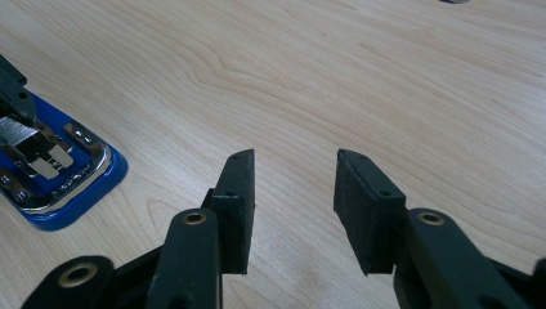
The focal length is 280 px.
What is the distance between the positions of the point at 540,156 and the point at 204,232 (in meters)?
0.227

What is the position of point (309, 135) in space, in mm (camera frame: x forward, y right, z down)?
(192, 26, -13)

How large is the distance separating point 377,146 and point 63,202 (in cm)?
19.0

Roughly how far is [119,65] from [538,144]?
32.3 cm

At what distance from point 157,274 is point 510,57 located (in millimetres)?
321

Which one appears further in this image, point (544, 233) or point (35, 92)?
point (35, 92)

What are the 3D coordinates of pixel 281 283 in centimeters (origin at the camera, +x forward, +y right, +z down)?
(13.8, 0.5, 6.4)

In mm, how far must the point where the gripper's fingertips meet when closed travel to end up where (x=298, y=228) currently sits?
53

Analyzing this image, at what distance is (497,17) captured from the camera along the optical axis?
284 mm

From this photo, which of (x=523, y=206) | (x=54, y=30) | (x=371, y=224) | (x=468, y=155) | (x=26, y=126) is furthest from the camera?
(x=54, y=30)

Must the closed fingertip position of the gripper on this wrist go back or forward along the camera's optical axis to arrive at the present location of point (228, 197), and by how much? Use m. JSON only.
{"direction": "back", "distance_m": 0.039}

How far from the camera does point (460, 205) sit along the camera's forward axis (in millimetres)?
162

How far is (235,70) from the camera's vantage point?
23.3cm

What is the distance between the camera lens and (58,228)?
152 mm

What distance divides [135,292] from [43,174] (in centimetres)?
11.7

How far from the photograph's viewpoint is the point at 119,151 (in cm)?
18.5

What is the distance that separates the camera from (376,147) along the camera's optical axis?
18.7 cm

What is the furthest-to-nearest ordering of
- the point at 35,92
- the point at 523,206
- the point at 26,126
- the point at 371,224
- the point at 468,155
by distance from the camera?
the point at 35,92, the point at 468,155, the point at 523,206, the point at 26,126, the point at 371,224

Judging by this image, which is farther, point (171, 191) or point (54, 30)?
point (54, 30)

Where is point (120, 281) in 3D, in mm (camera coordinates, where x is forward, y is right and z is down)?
(62, -34, 28)

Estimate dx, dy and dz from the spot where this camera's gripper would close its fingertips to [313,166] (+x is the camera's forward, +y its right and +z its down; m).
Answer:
(0.066, 0.018, -0.001)

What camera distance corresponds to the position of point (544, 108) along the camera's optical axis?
0.208 meters

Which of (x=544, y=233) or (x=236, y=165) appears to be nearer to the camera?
(x=236, y=165)

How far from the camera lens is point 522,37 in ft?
0.862

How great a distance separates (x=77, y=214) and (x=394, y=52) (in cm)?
26.9

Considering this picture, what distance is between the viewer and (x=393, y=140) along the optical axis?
0.624 feet

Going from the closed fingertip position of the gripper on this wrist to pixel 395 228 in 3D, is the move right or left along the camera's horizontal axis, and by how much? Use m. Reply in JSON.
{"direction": "right", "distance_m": 0.024}
